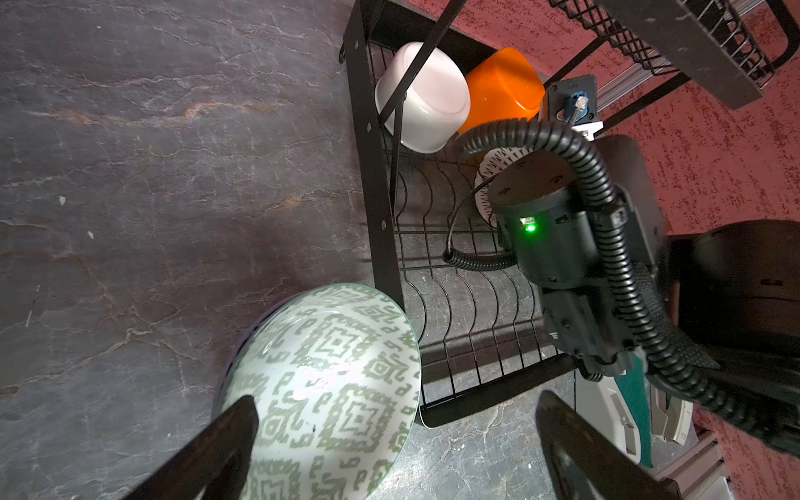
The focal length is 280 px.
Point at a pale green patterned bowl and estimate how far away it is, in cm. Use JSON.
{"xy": [329, 390], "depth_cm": 18.1}
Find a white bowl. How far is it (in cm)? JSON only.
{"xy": [422, 103], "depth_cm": 29.0}
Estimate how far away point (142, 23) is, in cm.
25.6
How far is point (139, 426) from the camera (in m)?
0.19
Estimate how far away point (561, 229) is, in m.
0.14
